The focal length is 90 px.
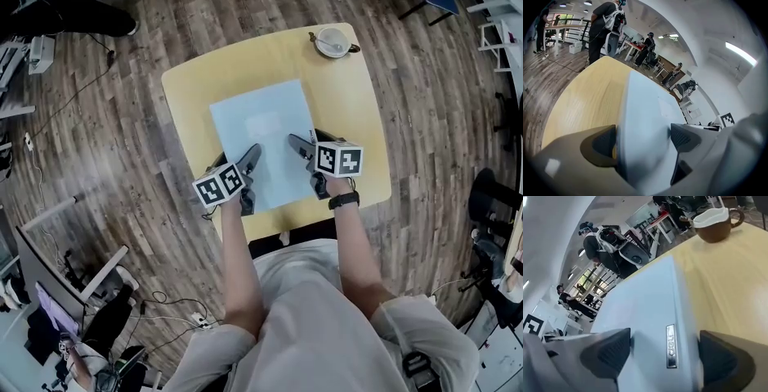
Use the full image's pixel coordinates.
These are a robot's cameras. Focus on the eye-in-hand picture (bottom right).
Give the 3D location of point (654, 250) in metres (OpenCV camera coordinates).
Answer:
(0.269, -1.402, 2.764)

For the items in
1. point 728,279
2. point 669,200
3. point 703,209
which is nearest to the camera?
point 728,279

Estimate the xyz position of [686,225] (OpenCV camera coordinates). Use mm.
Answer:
(1152, -2070, 2168)

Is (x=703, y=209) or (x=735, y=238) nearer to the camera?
(x=735, y=238)

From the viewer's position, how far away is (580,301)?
2697 mm

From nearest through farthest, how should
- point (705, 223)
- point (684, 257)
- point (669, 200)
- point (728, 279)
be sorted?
1. point (728, 279)
2. point (705, 223)
3. point (684, 257)
4. point (669, 200)

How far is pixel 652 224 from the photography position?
7.383 feet

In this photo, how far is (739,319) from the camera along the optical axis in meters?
0.082

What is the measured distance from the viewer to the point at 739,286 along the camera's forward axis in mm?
98

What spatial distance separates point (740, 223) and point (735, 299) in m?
0.227

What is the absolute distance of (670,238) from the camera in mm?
2497

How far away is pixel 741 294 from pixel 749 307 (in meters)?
0.024

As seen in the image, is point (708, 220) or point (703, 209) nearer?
point (708, 220)

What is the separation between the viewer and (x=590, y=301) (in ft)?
11.288

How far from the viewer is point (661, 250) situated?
2566 mm

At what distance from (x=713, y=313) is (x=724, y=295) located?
1.33 inches

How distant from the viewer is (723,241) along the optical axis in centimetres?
16.4

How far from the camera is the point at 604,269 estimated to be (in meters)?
2.717

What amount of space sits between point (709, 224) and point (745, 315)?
20.9 cm

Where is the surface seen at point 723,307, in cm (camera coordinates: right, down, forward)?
(11.4, 2.3, 10.7)

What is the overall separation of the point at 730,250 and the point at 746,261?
0.170 feet

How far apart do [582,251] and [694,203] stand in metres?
5.696
